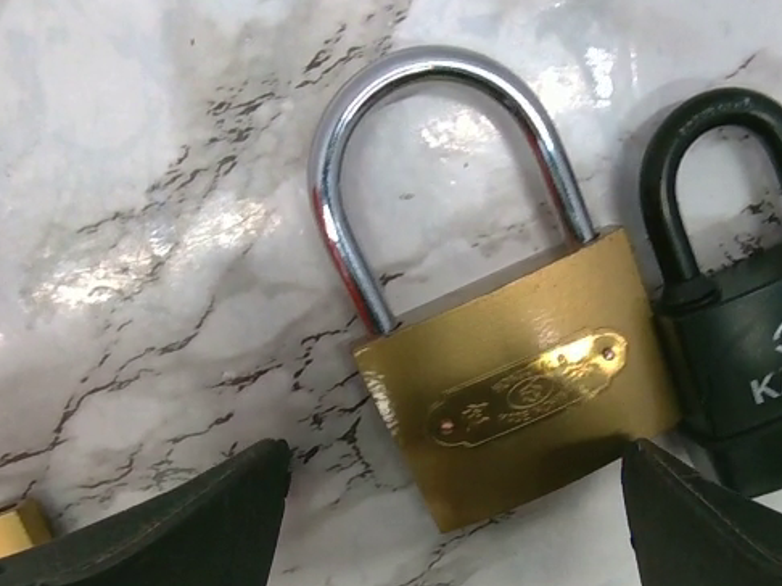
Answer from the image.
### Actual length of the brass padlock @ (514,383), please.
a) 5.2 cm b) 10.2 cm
b) 10.2 cm

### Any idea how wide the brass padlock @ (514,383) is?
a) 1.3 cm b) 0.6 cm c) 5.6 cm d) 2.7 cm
c) 5.6 cm

